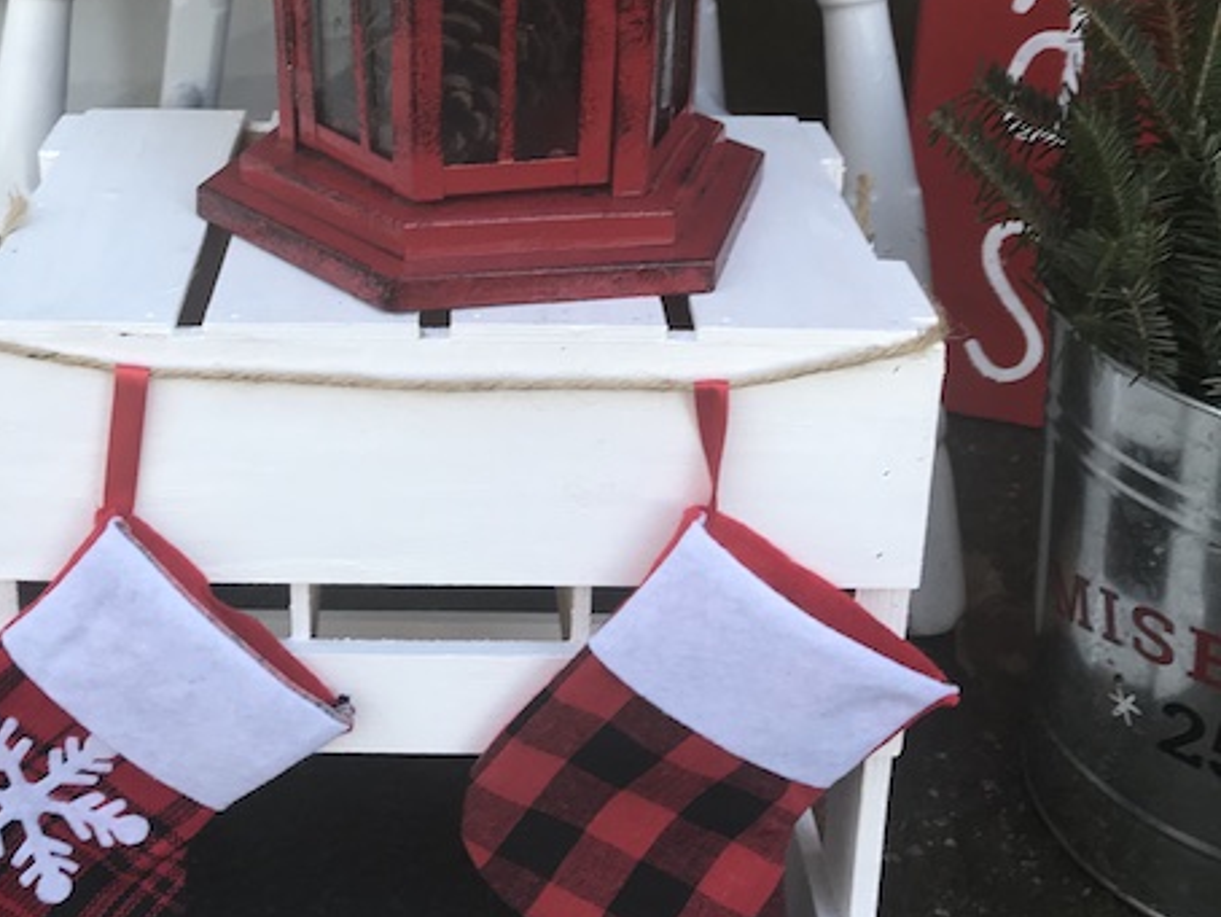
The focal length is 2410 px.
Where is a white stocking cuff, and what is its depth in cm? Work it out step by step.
Location: (757, 668)
Edge pixels: (625, 603), (896, 732)
Span in the image = sqrt((896 - 625)^2 + (732 - 603)^2) = 300 px
Real span: about 13.4 cm
Depth = focal length * real span / span in the image = 2410 * 13.4 / 300 = 107.6 cm
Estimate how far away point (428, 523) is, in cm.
110.2
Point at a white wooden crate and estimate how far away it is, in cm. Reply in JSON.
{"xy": [437, 506], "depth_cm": 109.8}
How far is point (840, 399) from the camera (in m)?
1.078
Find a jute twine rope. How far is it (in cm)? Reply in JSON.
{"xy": [447, 388], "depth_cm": 107.3}
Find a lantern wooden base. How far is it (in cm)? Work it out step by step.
Location: (490, 229)
Edge pixels: (216, 224), (738, 224)
Span in the image = 738 - 216 = 522 px
Real span: about 24.5 cm
Depth = focal length * real span / span in the image = 2410 * 24.5 / 522 = 113.1 cm
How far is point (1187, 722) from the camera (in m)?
1.208
